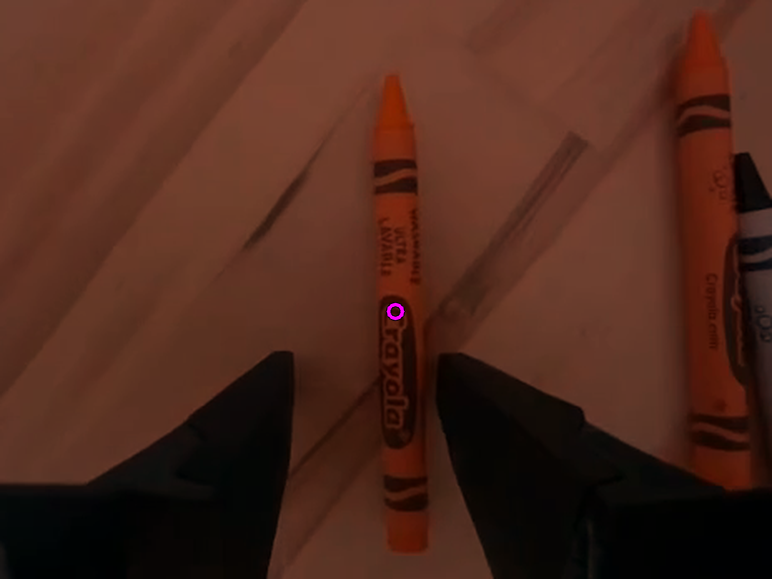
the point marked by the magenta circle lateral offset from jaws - right by 0.002 m
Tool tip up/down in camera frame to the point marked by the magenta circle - up
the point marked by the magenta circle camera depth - 0.098 m
